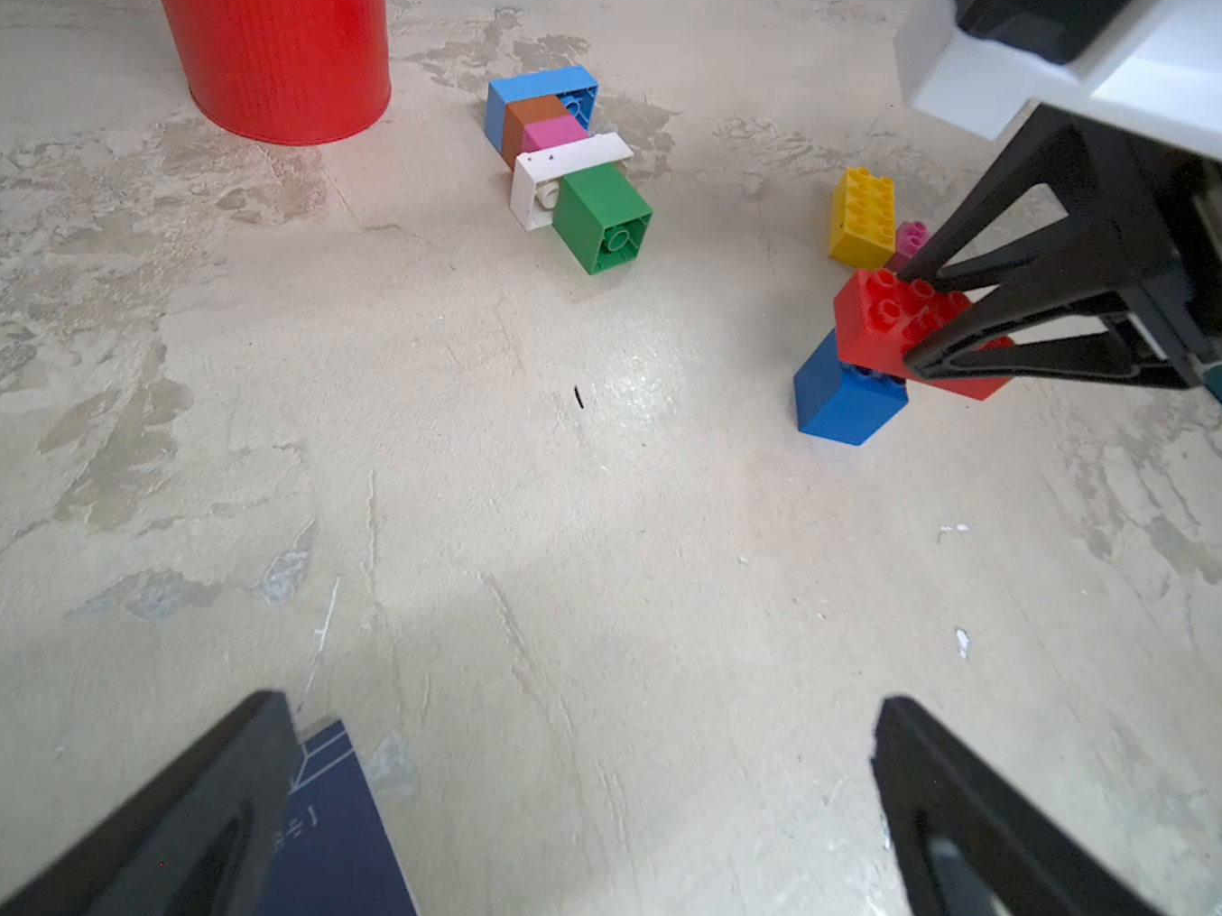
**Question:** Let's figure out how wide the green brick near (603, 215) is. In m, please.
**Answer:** 0.044m

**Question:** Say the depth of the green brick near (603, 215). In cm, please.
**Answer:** 30.0cm

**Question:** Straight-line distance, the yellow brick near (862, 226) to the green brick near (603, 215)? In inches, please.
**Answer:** 6.5in

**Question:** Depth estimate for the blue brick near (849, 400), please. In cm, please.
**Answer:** 26.7cm

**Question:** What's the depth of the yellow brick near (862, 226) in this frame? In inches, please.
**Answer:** 14.2in

